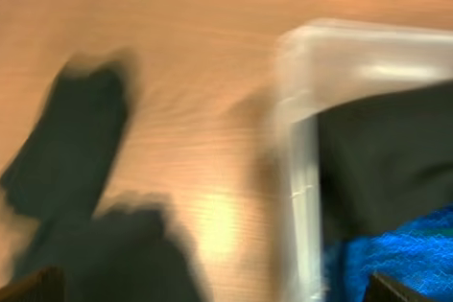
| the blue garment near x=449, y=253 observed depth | 11.0 inches. |
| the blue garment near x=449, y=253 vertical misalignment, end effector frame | Down: 4.6 inches. |
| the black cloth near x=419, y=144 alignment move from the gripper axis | Right: 7.0 inches; down: 0.9 inches. |
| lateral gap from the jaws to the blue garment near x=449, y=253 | Right: 8.4 inches. |
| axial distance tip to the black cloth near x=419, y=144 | 7.0 inches. |
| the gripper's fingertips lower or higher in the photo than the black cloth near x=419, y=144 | Lower. |
